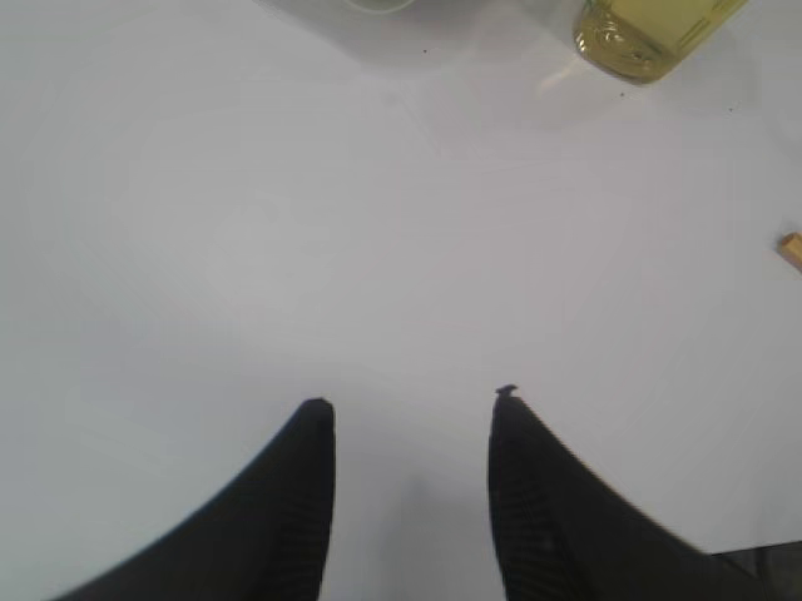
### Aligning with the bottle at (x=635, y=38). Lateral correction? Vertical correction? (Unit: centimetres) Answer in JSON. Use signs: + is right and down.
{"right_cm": 12.2, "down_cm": -7.4}

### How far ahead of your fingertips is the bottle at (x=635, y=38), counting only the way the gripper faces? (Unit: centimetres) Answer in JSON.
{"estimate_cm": 25.8}

